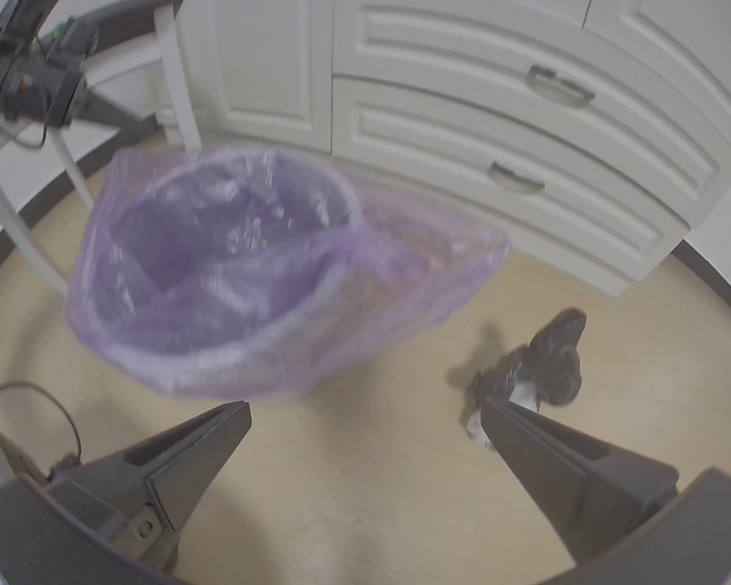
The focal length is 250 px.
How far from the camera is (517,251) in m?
0.52

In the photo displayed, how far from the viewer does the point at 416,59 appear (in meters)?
0.31

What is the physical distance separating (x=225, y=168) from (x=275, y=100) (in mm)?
408

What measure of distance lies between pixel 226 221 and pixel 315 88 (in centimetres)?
38.9

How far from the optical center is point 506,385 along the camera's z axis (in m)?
0.26

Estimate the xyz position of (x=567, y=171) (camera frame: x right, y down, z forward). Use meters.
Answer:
(0.364, -0.212, 0.345)

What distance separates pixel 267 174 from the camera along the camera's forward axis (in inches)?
9.25

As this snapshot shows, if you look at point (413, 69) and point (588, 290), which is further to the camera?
point (588, 290)

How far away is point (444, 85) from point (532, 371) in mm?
449

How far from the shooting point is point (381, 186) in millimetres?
542

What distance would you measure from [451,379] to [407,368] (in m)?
0.07

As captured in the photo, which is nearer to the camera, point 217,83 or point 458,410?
point 458,410

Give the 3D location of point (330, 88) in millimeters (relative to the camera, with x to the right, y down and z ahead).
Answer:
(-69, -410, 411)

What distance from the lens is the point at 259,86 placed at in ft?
1.48

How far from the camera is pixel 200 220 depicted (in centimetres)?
23.1

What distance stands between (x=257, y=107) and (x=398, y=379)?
2.244 ft

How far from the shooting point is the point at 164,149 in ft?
2.27

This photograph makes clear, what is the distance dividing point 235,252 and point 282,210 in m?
0.07

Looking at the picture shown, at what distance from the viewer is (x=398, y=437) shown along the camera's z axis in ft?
1.01

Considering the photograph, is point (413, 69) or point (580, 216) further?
point (580, 216)

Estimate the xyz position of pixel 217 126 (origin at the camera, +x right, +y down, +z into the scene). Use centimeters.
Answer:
(-44.6, -49.5, 58.9)

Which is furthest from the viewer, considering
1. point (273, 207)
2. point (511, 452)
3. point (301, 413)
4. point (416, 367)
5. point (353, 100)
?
point (353, 100)

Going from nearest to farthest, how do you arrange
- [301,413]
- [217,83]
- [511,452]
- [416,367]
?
[511,452] → [301,413] → [416,367] → [217,83]
